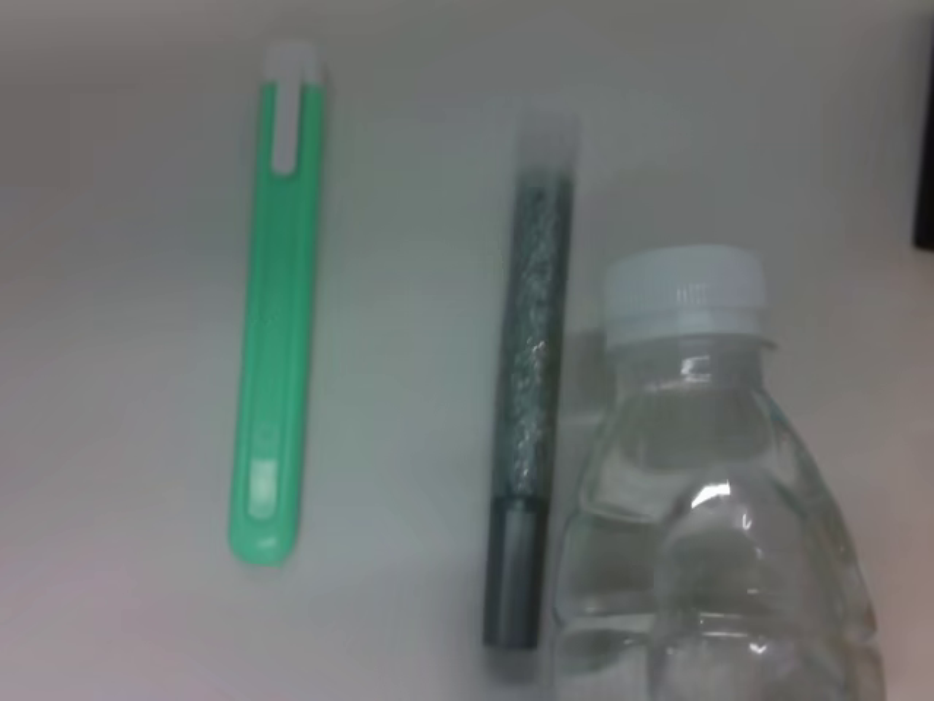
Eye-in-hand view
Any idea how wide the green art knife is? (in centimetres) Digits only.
1.7

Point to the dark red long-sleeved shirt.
not in frame

